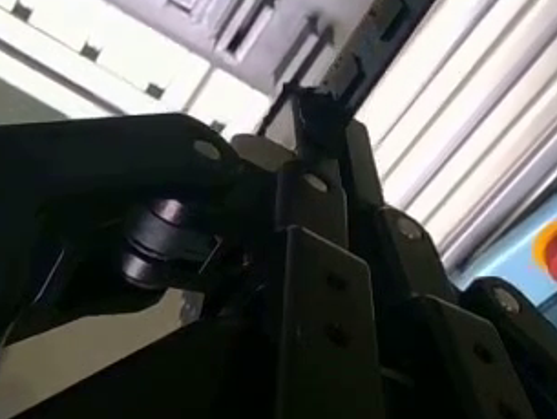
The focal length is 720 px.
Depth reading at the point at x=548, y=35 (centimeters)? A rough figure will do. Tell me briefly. 38 cm.
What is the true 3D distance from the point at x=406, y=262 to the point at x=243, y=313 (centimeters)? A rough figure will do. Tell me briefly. ~3 cm
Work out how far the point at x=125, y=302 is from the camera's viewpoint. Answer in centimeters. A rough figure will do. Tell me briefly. Somewhere near 11 cm.
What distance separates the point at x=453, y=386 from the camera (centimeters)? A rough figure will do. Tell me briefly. That's 8 cm.
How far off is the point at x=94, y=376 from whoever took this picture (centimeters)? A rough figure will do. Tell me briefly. That's 7 cm.
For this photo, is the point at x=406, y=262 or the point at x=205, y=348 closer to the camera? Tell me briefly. The closer one is the point at x=205, y=348.
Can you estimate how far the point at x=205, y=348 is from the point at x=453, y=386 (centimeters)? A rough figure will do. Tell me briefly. About 3 cm, straight-line.
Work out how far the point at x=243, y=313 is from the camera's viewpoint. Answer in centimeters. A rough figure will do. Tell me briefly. 10 cm, roughly.
